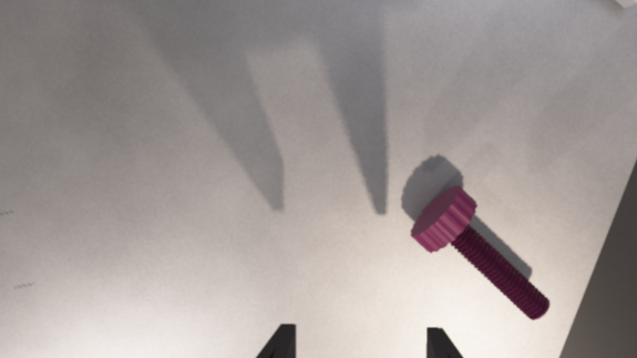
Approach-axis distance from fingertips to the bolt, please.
0.027 m
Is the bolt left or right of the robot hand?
right
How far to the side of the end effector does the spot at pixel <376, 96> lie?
right by 0.004 m
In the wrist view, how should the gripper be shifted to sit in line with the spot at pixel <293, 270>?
left by 0.021 m, then up by 0.001 m
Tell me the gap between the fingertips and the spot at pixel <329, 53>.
0.081 m
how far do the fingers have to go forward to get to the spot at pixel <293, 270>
0.047 m
